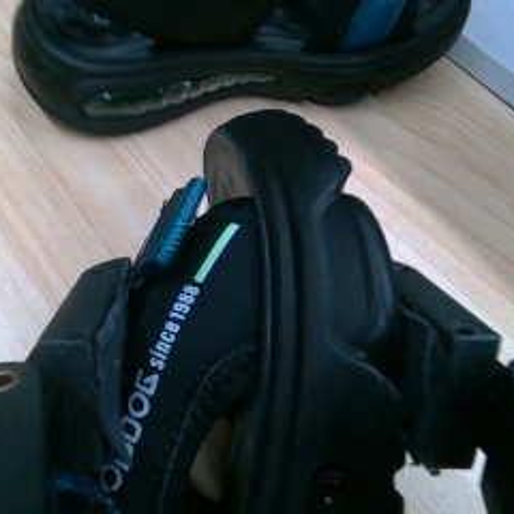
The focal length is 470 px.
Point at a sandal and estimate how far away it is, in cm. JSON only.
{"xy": [121, 67], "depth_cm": 16.8}
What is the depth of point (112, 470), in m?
0.072
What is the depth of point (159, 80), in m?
0.176
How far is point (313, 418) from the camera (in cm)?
7.0
